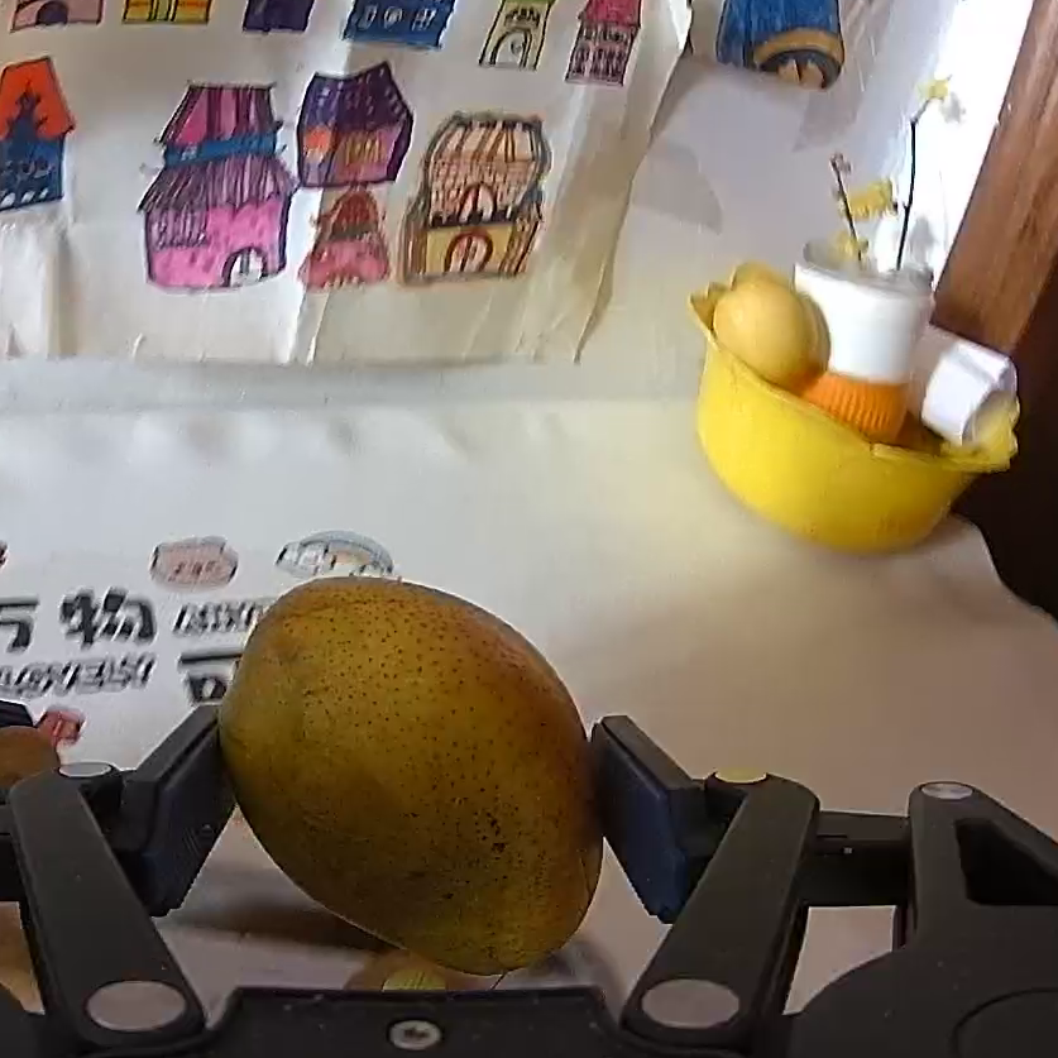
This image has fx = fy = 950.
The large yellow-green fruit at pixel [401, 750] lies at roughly 11.2 cm from the camera.
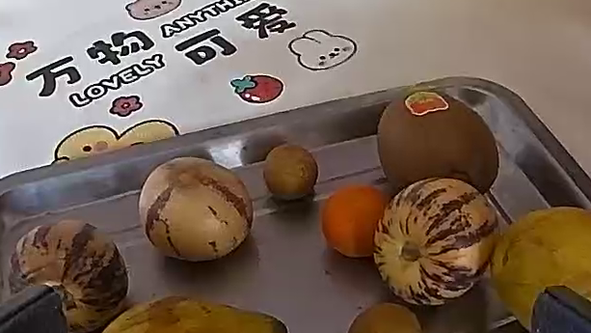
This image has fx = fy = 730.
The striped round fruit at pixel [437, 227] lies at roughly 28.6 cm from the camera.
